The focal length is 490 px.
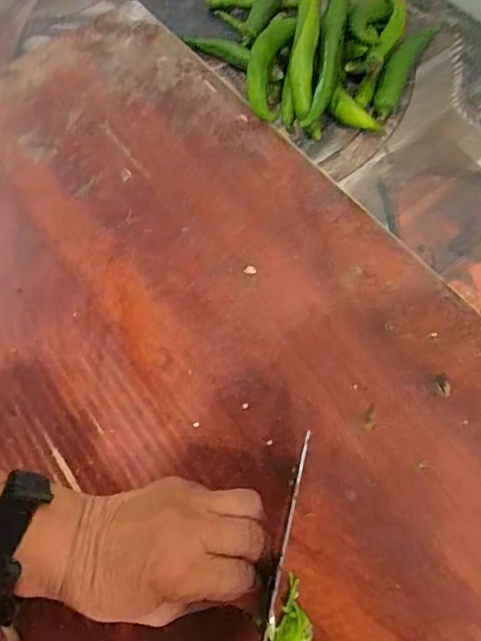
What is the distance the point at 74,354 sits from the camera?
39.3 centimetres

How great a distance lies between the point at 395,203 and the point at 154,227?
229 millimetres

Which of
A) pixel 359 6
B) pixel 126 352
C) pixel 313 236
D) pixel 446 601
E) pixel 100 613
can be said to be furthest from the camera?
pixel 359 6

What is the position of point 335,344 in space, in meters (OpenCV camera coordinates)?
(0.075, 0.019, 0.388)

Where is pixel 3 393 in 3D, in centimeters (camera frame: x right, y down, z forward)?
(-18.7, 5.8, 38.3)

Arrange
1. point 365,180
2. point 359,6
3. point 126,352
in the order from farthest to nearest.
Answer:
point 359,6 > point 365,180 > point 126,352

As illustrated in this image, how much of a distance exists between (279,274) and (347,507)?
0.632 feet

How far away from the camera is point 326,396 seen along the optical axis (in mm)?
369

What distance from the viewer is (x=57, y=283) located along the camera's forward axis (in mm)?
424

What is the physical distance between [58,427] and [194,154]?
0.294 meters

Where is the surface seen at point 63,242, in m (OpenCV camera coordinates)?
(-0.161, -0.071, 0.444)

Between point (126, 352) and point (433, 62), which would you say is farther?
point (433, 62)

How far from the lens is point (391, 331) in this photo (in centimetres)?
39.2

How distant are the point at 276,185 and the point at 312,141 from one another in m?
0.075

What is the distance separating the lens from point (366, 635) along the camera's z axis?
301mm

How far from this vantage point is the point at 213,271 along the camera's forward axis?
1.393 feet

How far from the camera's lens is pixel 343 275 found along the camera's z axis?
0.416m

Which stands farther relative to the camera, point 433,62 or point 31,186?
point 433,62

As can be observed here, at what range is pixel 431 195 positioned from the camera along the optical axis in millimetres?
467

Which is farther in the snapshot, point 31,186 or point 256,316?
point 31,186

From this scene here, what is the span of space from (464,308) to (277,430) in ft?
0.614

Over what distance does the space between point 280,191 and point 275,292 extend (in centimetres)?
11.1

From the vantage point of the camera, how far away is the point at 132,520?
0.906 feet
